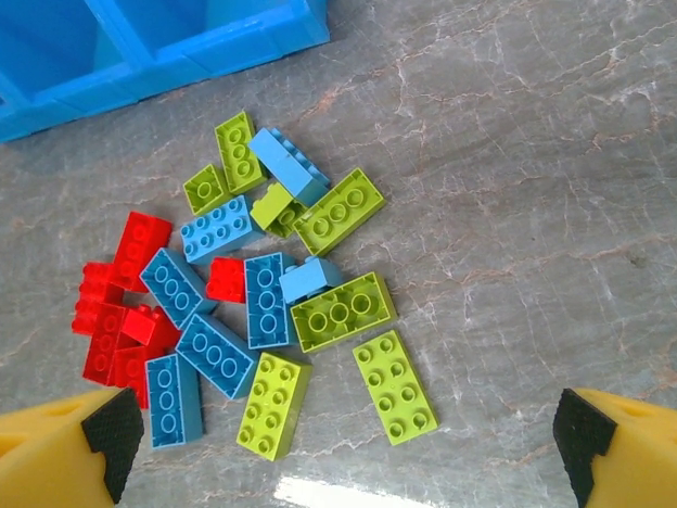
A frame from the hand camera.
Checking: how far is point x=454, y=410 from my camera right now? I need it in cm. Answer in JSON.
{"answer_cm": 25.7}
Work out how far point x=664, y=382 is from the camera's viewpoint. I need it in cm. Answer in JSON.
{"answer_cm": 21.8}
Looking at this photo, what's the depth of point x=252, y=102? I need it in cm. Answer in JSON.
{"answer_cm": 36.6}
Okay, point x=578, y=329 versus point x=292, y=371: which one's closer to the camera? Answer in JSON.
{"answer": "point x=578, y=329"}
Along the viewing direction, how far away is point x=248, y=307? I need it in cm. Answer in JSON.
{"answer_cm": 30.2}
